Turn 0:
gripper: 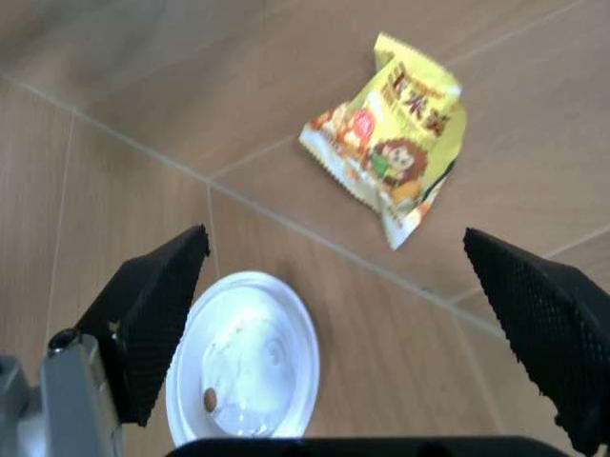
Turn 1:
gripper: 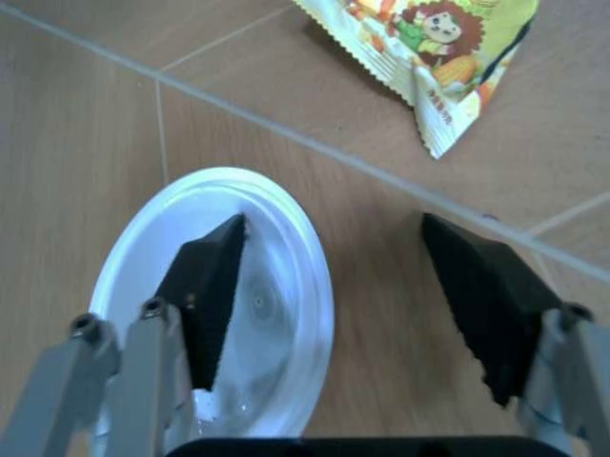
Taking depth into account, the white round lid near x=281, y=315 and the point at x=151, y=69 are 0.138 metres apart.
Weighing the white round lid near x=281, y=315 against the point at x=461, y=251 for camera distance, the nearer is the point at x=461, y=251.
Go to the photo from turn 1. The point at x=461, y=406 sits 0.112 metres from the camera.
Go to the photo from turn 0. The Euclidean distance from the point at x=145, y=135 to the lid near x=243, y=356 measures 0.202 metres.
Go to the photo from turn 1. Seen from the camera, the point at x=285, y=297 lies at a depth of 0.133 metres.
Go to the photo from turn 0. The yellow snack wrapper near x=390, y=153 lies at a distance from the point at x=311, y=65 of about 0.107 metres.
